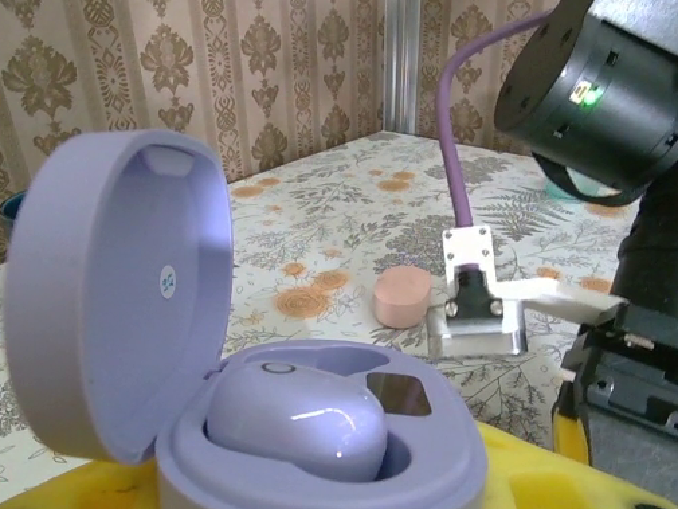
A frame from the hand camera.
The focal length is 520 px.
the spot at x=486, y=246 camera depth ... 0.219m.
distance from camera to the spot at x=432, y=143 ... 0.823m.
the spot at x=169, y=10 z distance from camera ... 0.567m.
the spot at x=486, y=246 distance from the spot at x=169, y=10 ... 0.503m.
Distance (the spot at x=206, y=325, the spot at x=279, y=227) ... 0.460m.
